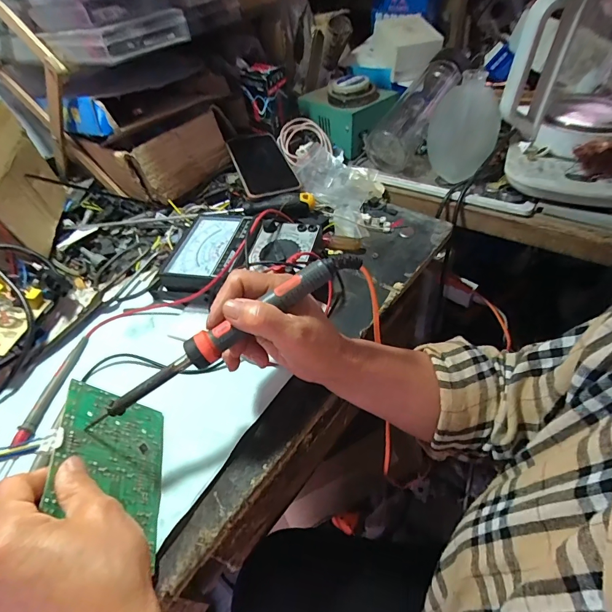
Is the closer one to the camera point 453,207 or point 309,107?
point 453,207

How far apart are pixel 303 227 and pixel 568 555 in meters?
0.360

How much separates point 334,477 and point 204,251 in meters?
0.444

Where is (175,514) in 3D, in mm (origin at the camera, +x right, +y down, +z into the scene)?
(-101, 162, 298)

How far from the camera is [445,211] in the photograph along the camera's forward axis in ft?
1.750

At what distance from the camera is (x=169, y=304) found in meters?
0.446

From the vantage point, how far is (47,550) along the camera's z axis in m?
0.192

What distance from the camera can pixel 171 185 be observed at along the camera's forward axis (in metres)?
0.548

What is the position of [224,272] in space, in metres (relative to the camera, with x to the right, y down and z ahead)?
(-0.086, -0.035, 0.405)

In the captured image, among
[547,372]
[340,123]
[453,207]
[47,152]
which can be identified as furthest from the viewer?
[47,152]

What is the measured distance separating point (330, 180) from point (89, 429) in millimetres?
443

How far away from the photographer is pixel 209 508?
306 mm

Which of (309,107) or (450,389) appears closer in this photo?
(450,389)

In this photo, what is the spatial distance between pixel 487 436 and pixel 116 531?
0.306 metres

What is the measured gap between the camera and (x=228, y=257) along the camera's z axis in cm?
42.8

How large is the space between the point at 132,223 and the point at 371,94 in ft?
1.348

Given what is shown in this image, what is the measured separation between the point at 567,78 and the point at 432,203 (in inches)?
12.56

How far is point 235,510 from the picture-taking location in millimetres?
303

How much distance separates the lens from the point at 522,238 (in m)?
0.496

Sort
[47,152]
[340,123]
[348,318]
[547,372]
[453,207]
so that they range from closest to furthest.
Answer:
[547,372]
[348,318]
[453,207]
[340,123]
[47,152]

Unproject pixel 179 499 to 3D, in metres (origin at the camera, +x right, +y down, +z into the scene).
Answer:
(-0.102, 0.155, 0.308)

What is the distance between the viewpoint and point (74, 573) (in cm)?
18.8
